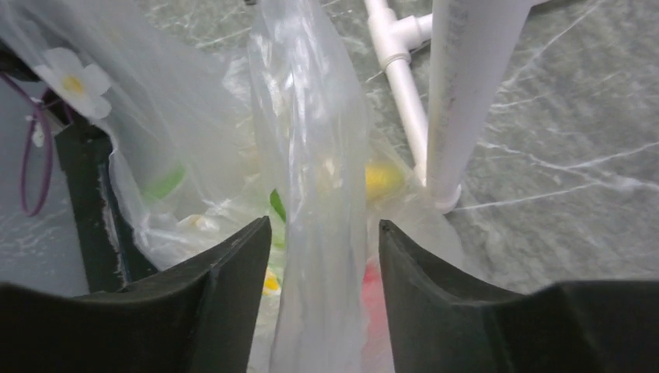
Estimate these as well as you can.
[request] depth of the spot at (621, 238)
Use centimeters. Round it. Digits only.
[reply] 29
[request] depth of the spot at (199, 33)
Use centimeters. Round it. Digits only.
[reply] 48
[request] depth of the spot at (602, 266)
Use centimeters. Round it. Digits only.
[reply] 28
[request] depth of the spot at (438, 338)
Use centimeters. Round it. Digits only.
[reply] 6
